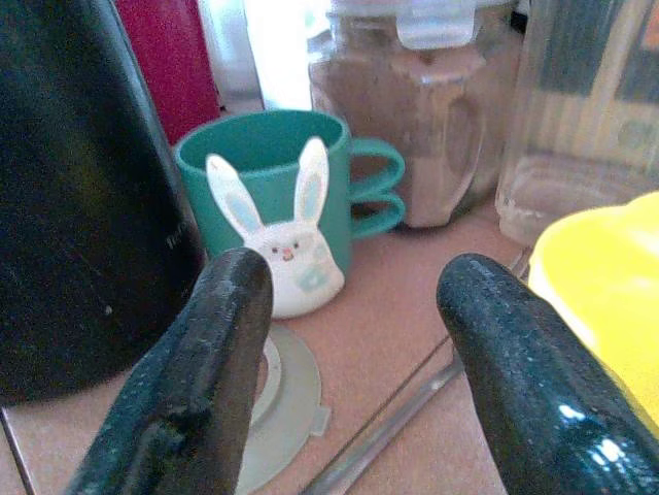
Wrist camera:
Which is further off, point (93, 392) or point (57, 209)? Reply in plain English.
Point (93, 392) is more distant.

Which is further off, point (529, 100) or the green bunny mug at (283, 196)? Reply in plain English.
Point (529, 100) is more distant.

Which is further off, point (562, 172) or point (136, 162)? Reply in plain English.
Point (562, 172) is more distant.

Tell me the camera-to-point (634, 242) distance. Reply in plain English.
I'd say 18.1cm.

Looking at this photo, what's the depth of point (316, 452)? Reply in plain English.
17.3cm, roughly.

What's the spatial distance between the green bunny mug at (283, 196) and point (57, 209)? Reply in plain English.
8.9cm or so.

